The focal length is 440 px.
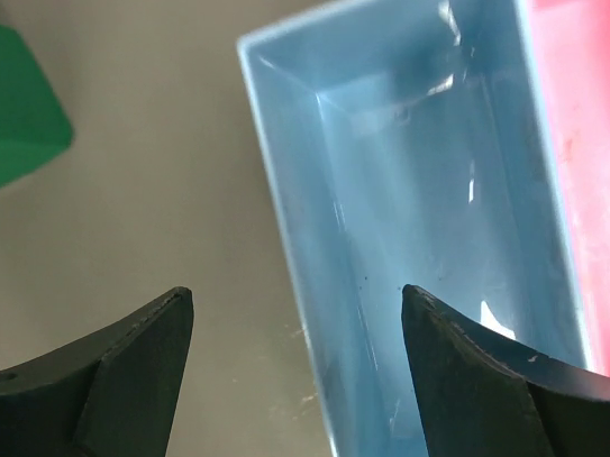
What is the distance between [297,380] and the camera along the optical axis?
20.9 cm

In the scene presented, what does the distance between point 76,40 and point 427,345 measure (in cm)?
22.3

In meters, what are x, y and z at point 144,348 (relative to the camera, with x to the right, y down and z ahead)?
(-0.039, 0.029, 0.104)

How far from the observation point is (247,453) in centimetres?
21.9

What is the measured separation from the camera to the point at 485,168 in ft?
0.59

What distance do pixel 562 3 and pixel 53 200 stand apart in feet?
0.83

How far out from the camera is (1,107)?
192 mm

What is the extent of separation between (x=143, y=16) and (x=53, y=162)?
0.09m

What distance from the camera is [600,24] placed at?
0.17 meters

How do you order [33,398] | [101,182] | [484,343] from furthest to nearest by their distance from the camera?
1. [101,182]
2. [484,343]
3. [33,398]

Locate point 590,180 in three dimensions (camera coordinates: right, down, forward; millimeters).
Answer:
(109, -18, 171)

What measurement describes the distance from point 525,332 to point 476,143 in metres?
0.08

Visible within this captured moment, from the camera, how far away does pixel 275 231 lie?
20.5cm

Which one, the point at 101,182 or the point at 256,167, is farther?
the point at 101,182

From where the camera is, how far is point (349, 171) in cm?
19.4

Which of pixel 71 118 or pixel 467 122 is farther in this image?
pixel 71 118

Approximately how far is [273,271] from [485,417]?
13.6 cm

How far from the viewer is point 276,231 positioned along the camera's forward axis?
205mm

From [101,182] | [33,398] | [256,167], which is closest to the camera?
[33,398]

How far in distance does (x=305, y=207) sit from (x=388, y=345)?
7.9 centimetres

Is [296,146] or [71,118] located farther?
[71,118]

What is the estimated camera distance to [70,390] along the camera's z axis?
0.234ft

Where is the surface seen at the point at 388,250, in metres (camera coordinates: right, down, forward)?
(0.036, 0.010, 0.193)
